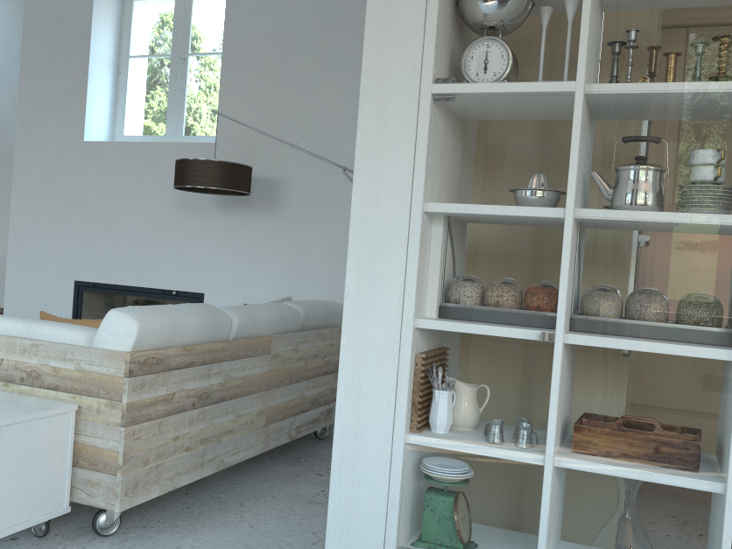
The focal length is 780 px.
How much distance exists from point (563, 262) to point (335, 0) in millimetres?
3352

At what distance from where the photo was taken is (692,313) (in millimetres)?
2038

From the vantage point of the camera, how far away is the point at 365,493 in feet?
7.63

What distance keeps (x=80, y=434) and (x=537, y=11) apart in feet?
6.89

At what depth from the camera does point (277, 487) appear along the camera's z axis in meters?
3.65

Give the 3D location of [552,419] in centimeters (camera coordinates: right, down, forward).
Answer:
(51, 40, 214)

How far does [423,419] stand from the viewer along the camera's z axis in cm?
228

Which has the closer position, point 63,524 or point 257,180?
point 63,524

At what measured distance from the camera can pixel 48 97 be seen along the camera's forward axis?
5728mm

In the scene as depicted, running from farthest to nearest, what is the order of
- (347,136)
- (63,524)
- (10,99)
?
(10,99) > (347,136) > (63,524)

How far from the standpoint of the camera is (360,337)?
7.67 feet

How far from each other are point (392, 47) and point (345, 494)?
4.42 ft

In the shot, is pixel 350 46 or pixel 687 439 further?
pixel 350 46

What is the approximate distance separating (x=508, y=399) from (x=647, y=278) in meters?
0.50

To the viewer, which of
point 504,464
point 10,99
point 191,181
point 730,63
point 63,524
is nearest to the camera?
point 730,63

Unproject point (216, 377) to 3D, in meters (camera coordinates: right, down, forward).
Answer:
(-0.64, 0.44, 3.29)

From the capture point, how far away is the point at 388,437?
230 cm

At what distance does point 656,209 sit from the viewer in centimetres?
207

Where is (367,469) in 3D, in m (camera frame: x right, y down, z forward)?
(0.00, 0.59, 2.32)

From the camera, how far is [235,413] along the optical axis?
3.47 meters

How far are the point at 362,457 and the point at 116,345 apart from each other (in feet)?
3.43

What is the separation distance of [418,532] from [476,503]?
0.20 meters

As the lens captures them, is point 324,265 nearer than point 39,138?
Yes
